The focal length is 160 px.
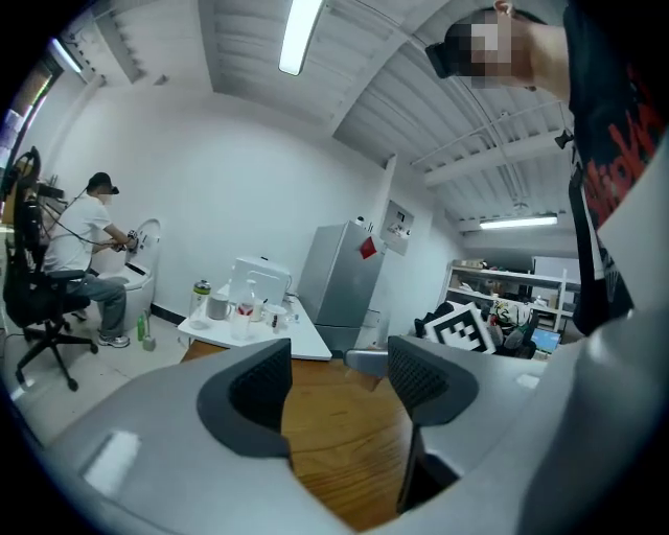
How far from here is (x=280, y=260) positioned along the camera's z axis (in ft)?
4.998

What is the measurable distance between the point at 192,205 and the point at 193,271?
0.635m

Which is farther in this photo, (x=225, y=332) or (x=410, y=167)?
(x=410, y=167)

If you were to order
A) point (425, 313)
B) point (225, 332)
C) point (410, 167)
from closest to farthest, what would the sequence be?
point (225, 332) → point (410, 167) → point (425, 313)

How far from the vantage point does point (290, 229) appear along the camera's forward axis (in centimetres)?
153.4

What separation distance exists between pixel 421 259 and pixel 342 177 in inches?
61.44

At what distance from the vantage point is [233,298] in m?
0.732

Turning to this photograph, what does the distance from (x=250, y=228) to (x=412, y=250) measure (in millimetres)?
1969

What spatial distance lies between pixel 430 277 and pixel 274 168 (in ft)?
9.007

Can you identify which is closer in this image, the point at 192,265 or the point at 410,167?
the point at 192,265

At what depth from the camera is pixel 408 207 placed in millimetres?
1919

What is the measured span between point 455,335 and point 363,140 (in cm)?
240.0

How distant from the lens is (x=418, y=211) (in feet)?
6.569

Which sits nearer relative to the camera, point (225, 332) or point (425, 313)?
point (225, 332)

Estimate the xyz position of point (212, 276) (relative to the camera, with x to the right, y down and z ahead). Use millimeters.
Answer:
(-1181, 110, 1292)

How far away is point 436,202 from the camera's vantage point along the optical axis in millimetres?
2469

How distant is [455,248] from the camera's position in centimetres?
278.7

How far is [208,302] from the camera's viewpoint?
21.35 inches

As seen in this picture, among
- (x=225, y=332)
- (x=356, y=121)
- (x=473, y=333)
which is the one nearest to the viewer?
(x=473, y=333)

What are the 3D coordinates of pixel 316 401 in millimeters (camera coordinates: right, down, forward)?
(-57, 399, 373)

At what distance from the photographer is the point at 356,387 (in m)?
0.485

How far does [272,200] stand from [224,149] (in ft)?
2.507

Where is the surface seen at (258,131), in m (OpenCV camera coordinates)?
(-0.825, -1.438, 1.290)
